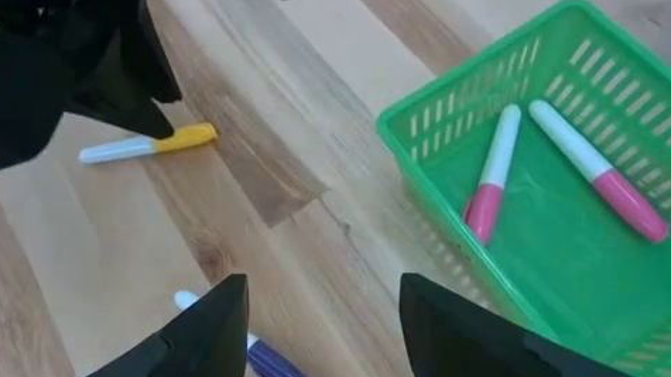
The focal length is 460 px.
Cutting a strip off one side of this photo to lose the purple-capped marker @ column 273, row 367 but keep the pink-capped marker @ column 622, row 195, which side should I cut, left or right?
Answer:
left
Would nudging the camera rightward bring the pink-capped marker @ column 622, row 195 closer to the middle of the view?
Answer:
yes
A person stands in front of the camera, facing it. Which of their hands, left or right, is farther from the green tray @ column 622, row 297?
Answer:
right
